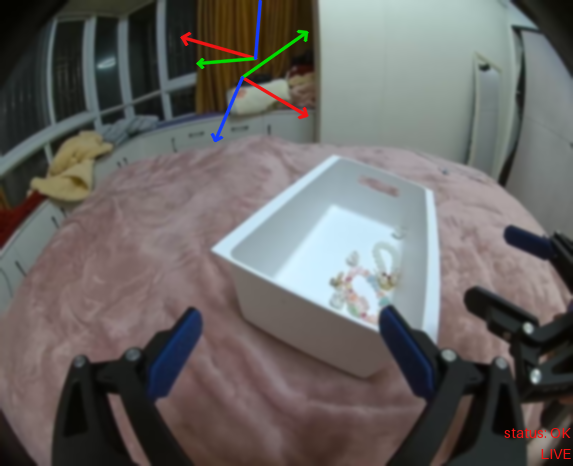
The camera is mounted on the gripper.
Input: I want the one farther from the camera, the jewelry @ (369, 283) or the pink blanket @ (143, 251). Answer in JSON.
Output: {"result": "pink blanket"}
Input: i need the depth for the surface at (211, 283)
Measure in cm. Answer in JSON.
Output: {"result_cm": 25}
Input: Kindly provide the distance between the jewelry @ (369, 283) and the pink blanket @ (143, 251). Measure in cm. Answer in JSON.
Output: {"result_cm": 38}
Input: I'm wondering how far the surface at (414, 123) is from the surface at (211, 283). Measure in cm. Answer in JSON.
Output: {"result_cm": 152}
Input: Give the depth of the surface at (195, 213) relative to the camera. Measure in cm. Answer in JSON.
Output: {"result_cm": 35}
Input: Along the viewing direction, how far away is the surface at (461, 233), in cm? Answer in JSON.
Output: {"result_cm": 37}
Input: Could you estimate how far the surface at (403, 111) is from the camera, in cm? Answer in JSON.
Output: {"result_cm": 105}
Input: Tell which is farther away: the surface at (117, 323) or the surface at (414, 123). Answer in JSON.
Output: {"result": "surface at (414, 123)"}
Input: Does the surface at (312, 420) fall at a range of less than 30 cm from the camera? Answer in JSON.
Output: {"result": true}
